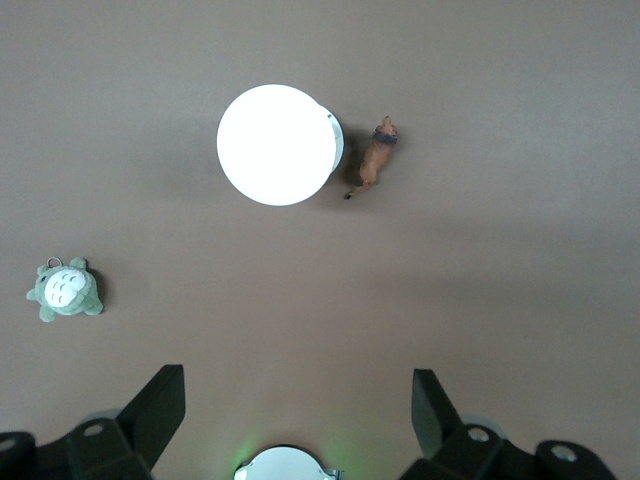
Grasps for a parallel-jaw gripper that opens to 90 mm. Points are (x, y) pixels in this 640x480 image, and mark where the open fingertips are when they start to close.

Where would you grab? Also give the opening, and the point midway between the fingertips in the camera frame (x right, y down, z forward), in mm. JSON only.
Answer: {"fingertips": [[364, 144], [393, 154]], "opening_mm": 45, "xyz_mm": [80, -135, 552]}

